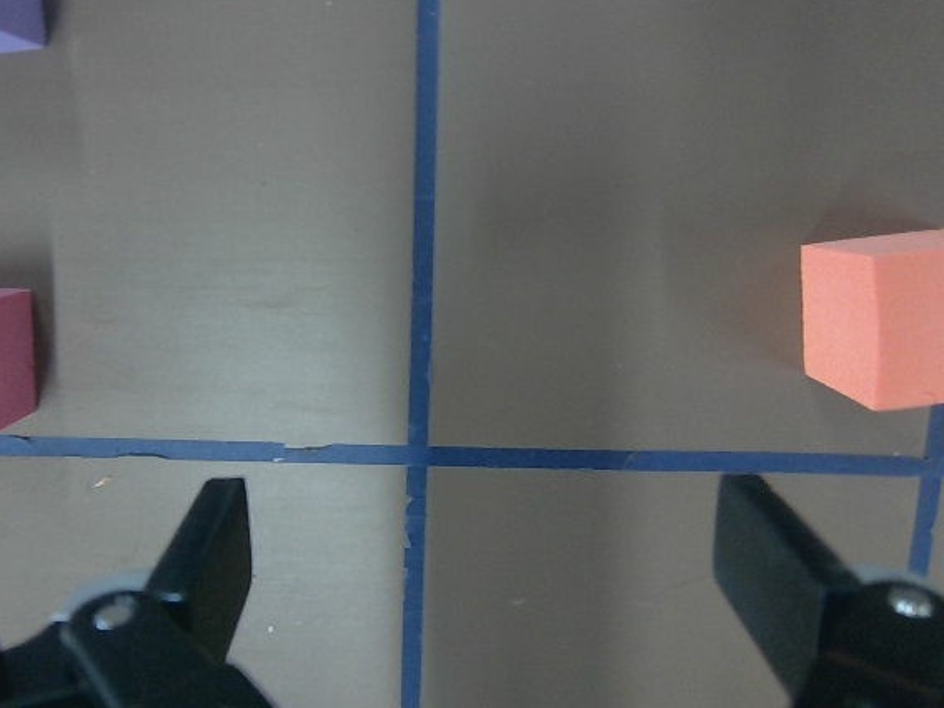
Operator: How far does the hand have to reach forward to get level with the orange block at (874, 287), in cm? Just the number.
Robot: 14
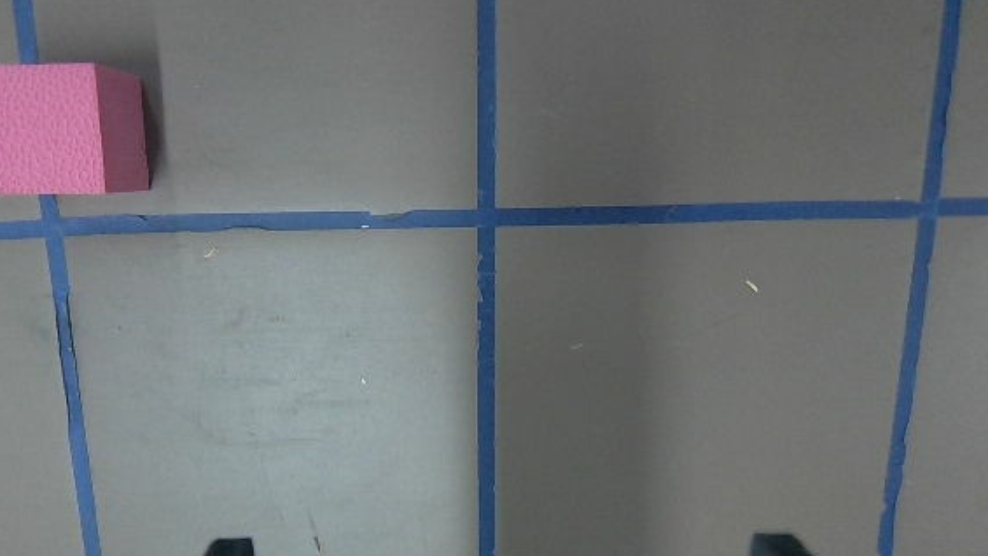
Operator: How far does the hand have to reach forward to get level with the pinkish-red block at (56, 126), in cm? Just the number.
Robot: 24
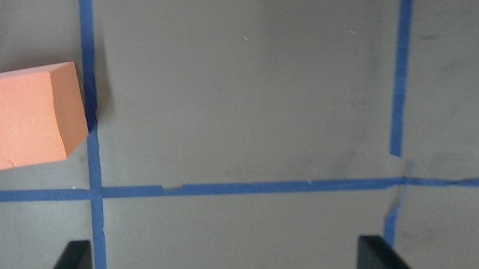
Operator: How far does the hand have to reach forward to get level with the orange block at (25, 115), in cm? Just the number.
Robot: 13
